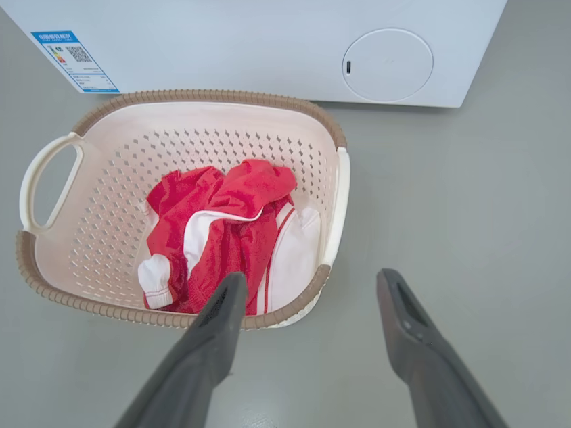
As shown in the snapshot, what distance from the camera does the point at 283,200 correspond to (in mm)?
399

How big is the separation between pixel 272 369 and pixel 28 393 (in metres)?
0.31

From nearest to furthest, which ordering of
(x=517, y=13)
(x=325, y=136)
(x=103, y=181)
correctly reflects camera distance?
(x=325, y=136), (x=103, y=181), (x=517, y=13)

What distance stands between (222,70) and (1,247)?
16.64 inches

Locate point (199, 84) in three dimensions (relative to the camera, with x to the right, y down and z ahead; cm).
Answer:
(-12.8, -19.4, 53.5)

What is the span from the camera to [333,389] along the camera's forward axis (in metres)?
0.34

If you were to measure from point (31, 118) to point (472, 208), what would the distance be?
73.5cm

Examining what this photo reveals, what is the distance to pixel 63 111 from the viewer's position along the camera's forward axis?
617mm

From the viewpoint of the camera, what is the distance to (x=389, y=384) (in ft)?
1.09

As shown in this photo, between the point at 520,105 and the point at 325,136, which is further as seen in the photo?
the point at 520,105

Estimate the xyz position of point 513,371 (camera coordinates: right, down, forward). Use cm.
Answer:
(24.0, 16.5, 32.0)

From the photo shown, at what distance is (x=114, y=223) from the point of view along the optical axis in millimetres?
417

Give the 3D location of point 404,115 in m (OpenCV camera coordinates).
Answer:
(0.175, -0.144, 0.498)

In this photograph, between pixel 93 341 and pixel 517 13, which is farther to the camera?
pixel 517 13

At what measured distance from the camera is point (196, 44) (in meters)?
0.47

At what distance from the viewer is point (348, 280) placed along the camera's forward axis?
39.7cm

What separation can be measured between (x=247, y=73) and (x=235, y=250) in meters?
0.28

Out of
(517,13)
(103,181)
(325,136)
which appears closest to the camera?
(325,136)

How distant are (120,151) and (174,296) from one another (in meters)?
0.19

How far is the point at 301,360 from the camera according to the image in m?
0.36

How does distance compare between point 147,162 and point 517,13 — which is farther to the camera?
point 517,13

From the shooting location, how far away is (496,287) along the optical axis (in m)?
0.36

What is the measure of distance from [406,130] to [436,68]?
0.08 meters
